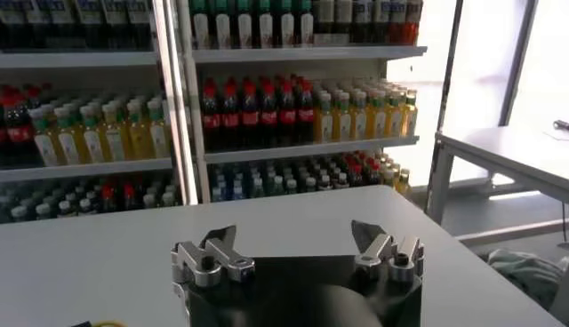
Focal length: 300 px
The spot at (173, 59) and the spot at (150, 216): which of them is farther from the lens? the spot at (173, 59)
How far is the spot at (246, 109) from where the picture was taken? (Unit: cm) 108.1 cm
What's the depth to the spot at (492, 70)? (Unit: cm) 188.5 cm
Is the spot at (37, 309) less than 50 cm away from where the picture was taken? yes
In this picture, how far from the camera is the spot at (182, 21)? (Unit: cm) 94.0 cm
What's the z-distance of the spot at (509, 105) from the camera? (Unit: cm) 196.2 cm
